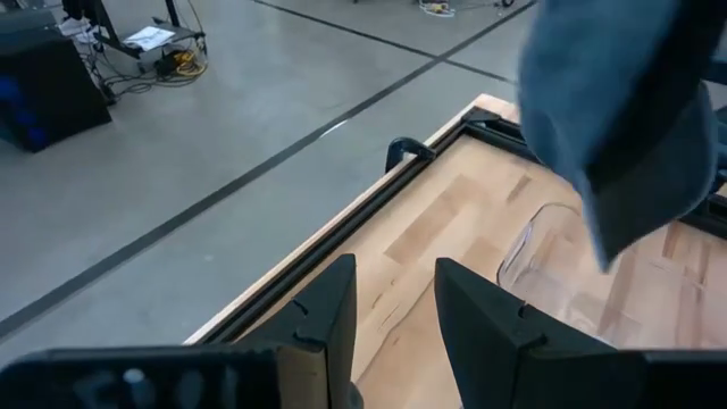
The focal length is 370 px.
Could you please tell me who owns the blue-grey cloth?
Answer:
I'm sorry, but I can't tell from the photo who owns the cloth.
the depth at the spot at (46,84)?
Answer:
Roughly 2.26 metres
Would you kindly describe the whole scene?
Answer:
A black two-fingered gripper is held above a light wooden tabletop with a black rail along its edge. A blue-grey cloth hangs at the upper right, near a clear, transparent item on the table. Beyond the table is a grey floor with dark lines, along with some cables and dark equipment.
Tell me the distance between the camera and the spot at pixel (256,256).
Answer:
Roughly 1.68 metres
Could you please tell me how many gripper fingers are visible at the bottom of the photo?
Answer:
Two gripper fingers.
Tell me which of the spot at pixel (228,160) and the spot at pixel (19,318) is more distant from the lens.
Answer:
The spot at pixel (228,160)
